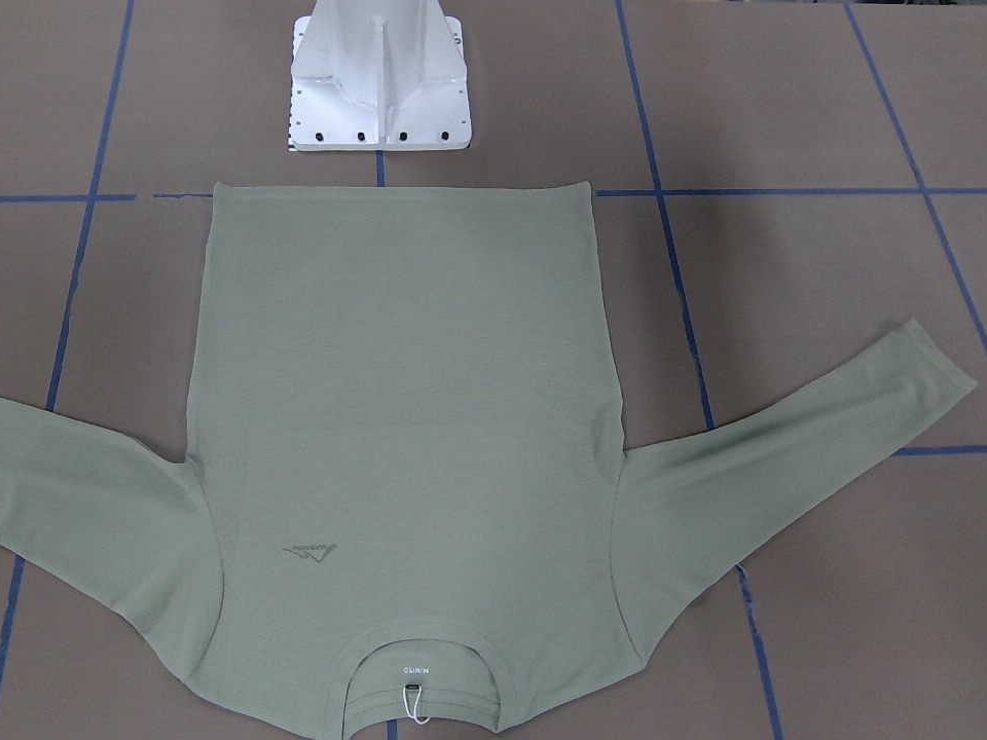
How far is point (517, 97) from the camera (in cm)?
108.3
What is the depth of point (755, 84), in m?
1.122
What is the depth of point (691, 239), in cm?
99.6
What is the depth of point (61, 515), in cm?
78.9
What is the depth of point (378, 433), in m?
0.846
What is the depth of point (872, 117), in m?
1.108
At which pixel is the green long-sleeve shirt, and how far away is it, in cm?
(403, 506), 81.4 cm
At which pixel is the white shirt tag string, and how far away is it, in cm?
(418, 693), 72.6 cm
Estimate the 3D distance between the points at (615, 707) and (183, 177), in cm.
86.5
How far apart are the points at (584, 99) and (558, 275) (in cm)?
32.8
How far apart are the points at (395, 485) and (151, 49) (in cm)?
78.4
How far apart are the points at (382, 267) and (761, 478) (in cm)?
53.9
